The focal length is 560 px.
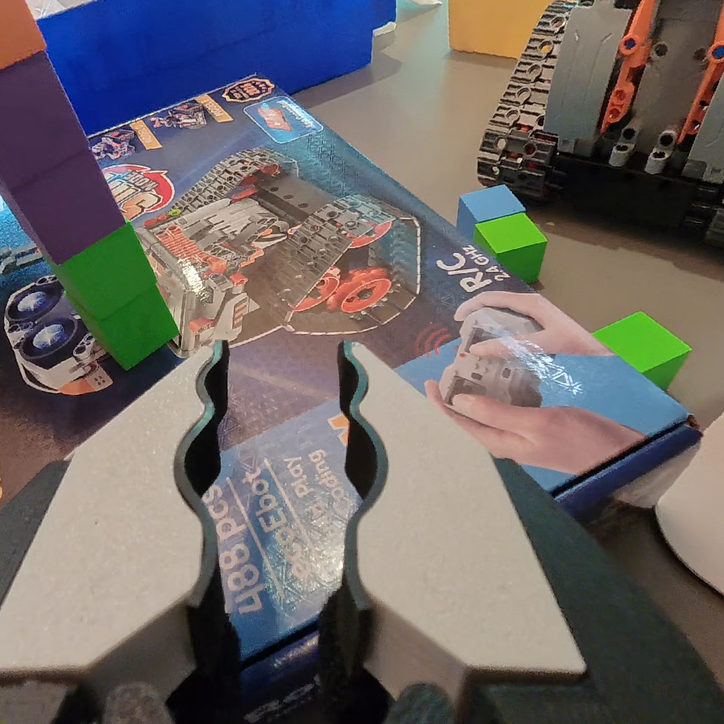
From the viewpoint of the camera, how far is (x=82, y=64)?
359mm

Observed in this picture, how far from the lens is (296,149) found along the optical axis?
286 millimetres

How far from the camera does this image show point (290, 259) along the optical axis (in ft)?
0.747

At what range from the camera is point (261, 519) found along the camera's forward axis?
154 millimetres

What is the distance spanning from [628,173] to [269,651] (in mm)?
271

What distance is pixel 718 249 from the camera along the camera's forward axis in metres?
0.305

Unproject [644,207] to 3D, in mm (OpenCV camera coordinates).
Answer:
(133, -73, 301)

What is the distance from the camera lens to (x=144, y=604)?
64 mm

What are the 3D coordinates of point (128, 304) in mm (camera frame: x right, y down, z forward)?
(-80, -19, 180)

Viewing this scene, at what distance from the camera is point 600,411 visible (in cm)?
17.2

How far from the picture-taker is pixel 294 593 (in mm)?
140

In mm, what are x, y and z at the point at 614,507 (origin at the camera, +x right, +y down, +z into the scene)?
(70, 43, 170)

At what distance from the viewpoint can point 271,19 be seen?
41.1 centimetres
